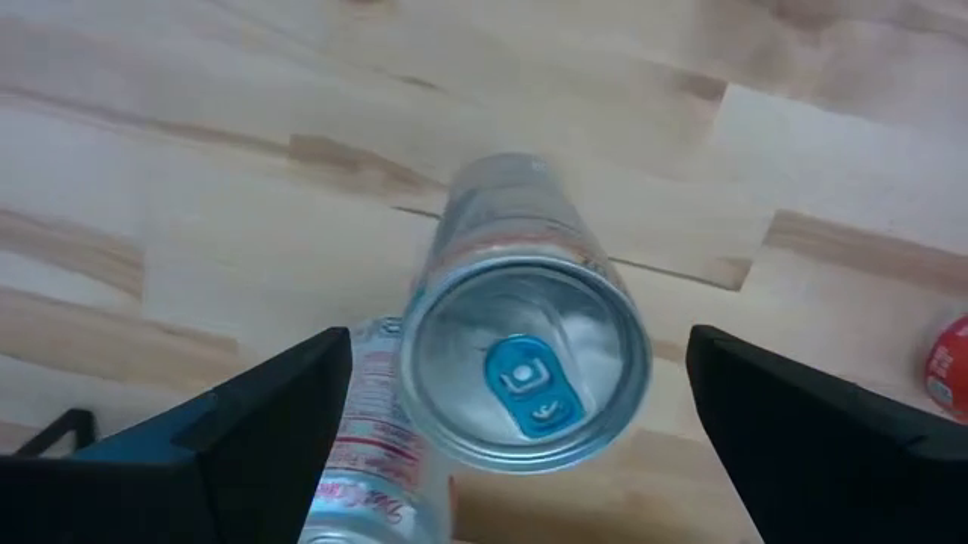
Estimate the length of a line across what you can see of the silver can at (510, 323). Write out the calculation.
Physical size ≈ 4.9 cm
Endpoints: (402, 393), (607, 261)
Size in the image = √((607 − 402)² + (393 − 261)²) = 244 px
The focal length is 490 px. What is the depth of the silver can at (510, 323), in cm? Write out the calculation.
Distance = focal length × physical size ÷ size in the image = 490 × 4.9 ÷ 244 = 9.8 cm
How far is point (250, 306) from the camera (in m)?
0.249
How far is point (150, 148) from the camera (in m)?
0.222
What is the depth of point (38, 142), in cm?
22.3
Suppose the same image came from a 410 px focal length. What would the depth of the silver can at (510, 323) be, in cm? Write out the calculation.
Distance = focal length × physical size ÷ size in the image = 410 × 4.9 ÷ 244 = 8.2 cm
